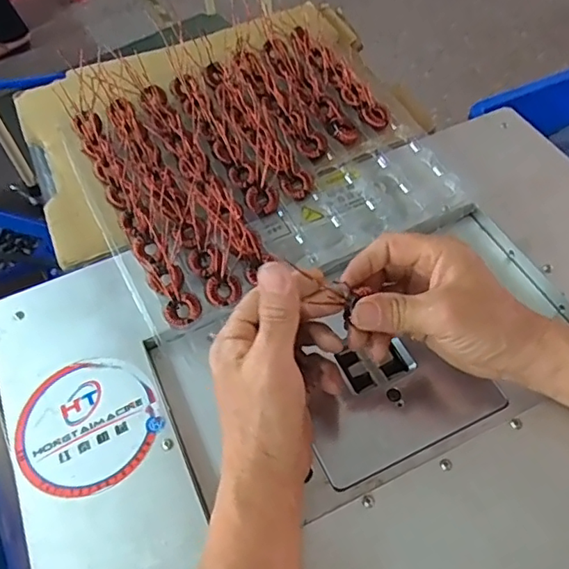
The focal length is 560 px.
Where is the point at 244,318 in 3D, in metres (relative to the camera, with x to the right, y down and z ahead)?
(-0.025, 0.022, 0.349)

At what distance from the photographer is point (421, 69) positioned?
1770 mm

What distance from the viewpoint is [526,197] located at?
0.465m

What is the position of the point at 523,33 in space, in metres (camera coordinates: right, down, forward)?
(0.845, -0.887, 1.963)

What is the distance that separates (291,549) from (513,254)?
11.49 inches

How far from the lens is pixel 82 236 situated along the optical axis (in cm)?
48.2

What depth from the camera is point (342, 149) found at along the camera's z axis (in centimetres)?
49.5

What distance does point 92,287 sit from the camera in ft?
1.473

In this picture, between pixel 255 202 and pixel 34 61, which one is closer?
pixel 255 202

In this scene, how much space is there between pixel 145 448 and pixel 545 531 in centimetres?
25.3

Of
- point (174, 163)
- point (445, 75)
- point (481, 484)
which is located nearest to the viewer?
point (481, 484)

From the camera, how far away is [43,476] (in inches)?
14.26

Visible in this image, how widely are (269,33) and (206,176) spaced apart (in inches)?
7.22

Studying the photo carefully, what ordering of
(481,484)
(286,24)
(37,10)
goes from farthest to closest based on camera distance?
(37,10) > (286,24) > (481,484)

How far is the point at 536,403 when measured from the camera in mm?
376

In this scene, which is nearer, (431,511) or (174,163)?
(431,511)

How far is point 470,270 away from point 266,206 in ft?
0.609

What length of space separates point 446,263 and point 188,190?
231 mm

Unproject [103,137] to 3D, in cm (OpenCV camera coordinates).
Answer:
(-16.7, -13.6, 51.3)

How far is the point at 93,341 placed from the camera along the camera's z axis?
0.423m

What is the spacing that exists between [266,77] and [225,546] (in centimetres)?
42.1

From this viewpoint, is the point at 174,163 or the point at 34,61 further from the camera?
the point at 34,61

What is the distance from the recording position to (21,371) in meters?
0.415
